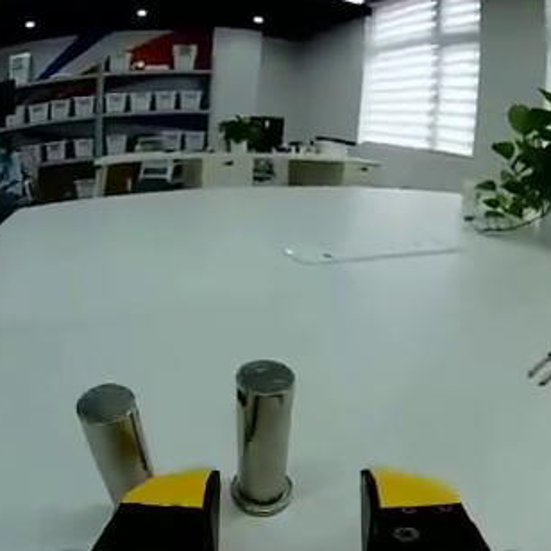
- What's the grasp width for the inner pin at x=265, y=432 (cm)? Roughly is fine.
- About 2 cm across.
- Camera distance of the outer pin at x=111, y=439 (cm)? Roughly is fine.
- Close to 10 cm.
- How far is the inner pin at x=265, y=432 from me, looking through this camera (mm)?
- Roughly 124 mm.
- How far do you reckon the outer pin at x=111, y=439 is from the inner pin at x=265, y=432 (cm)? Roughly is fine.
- roughly 5 cm
